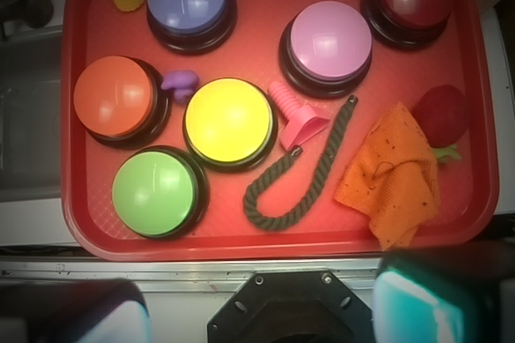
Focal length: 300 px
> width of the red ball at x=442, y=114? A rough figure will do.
5 cm
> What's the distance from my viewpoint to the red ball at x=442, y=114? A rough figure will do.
25 cm
